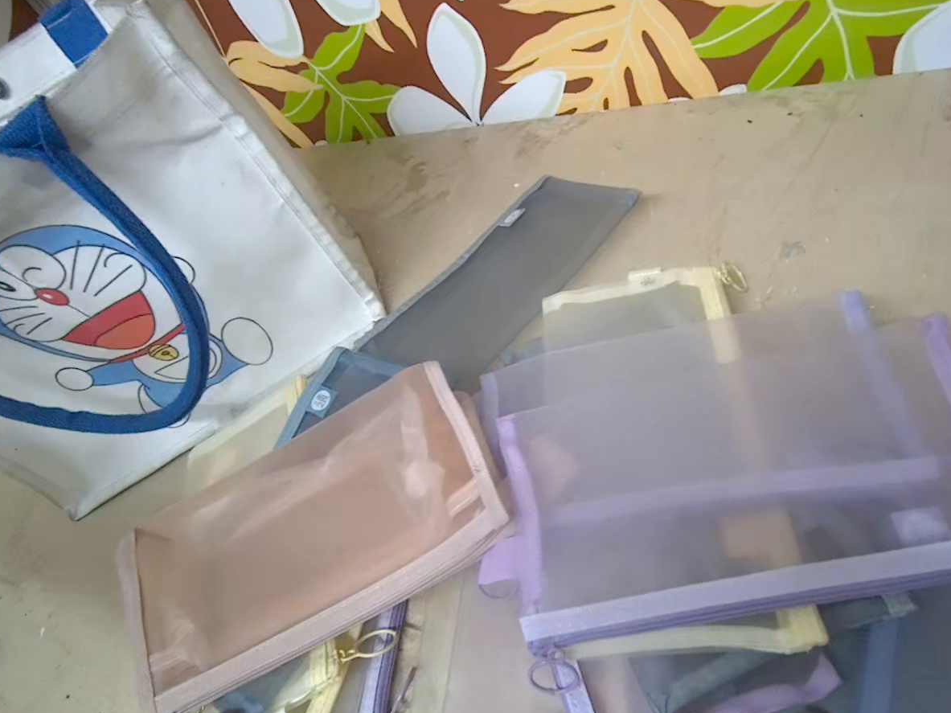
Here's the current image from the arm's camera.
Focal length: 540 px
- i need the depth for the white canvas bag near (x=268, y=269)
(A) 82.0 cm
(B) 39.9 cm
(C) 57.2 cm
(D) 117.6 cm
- B
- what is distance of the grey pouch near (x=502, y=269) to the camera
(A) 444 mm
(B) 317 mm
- A
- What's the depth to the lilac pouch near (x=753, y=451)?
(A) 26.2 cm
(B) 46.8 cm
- A
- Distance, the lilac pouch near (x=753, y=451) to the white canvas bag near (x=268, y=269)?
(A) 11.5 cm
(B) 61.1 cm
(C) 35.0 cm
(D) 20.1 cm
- C
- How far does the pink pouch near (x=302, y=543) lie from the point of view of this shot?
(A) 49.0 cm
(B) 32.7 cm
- B
